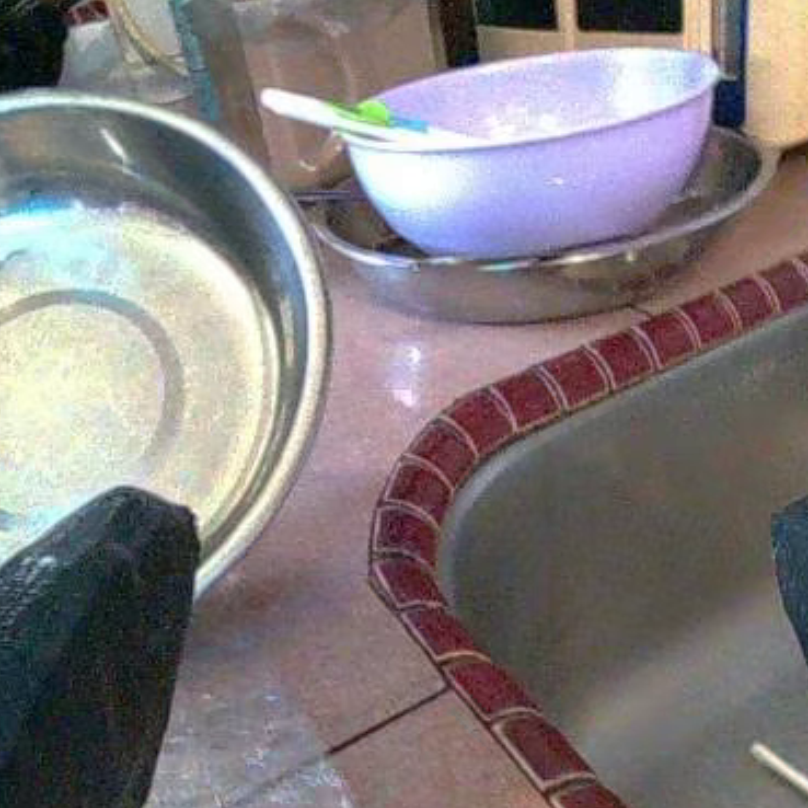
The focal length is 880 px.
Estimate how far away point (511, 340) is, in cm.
30.4
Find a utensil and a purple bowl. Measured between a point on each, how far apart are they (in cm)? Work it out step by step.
Utensil: pixel (121, 329), depth ≈ 22.8 cm
Purple bowl: pixel (592, 132), depth ≈ 27.7 cm
Offset across the image ≈ 14.9 cm
Depth offset = 27.7 − 22.8 = 4.9 cm
Total distance = √(offset across the image² + depth offset²) = √(14.9² + 4.9²) = 15.7 cm
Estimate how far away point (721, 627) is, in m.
0.350
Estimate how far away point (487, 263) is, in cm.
28.6
